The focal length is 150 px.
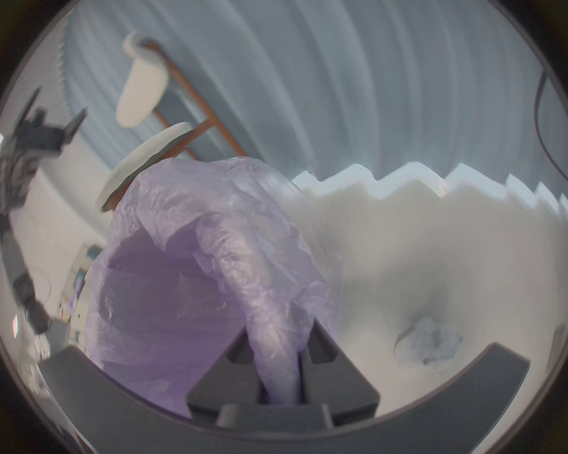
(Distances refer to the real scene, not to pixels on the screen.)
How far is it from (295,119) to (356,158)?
25.4 centimetres

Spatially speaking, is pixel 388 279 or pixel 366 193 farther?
pixel 366 193

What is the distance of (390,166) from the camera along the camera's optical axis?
389mm

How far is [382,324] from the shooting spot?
23.5 cm

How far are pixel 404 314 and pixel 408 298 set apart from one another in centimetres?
3.6

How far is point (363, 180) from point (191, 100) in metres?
0.709

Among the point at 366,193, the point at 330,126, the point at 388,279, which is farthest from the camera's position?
the point at 366,193

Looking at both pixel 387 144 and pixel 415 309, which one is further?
pixel 387 144

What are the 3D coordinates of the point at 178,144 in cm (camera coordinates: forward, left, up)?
(39.0, 33.0, 25.8)

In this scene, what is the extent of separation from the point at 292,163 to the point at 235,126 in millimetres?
258

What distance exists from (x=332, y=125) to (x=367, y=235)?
1.106 ft

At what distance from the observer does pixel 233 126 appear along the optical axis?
1.593 ft

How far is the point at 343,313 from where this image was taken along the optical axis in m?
0.283

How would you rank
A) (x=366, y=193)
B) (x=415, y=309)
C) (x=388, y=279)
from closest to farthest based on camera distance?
(x=415, y=309) < (x=388, y=279) < (x=366, y=193)

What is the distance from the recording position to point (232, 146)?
1.558 feet

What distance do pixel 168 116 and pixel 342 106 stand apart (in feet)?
2.363

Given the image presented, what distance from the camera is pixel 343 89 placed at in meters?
0.308

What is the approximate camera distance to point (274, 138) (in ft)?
1.654

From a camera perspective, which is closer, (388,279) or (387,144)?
(388,279)

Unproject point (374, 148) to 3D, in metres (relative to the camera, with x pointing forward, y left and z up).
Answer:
(0.349, -0.245, 0.210)

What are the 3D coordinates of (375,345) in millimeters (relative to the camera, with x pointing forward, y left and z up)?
(215, -173, -225)

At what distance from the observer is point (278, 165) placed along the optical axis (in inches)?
22.63

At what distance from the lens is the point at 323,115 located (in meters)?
0.375
